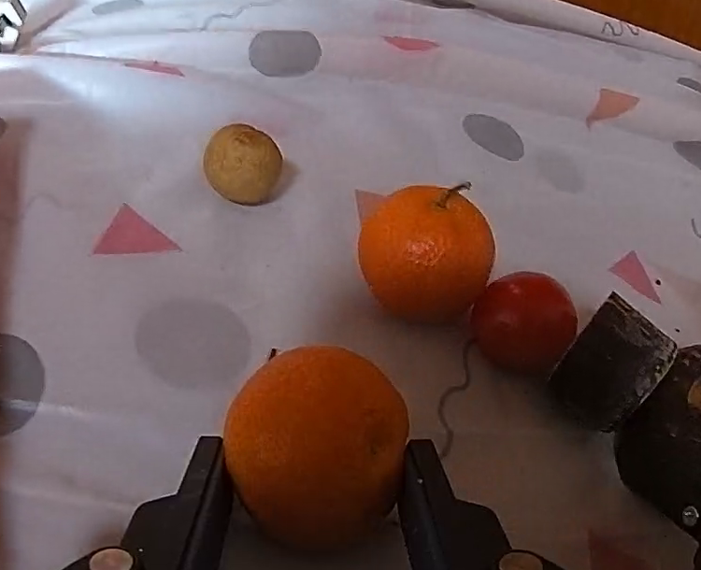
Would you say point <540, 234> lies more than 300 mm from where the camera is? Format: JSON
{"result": false}
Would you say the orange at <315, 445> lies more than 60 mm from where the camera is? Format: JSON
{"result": true}
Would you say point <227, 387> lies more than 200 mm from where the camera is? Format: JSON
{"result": false}
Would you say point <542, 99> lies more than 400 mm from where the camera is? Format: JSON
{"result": false}
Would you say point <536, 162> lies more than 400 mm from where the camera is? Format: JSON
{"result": false}
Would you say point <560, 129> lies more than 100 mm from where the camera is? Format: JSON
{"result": true}
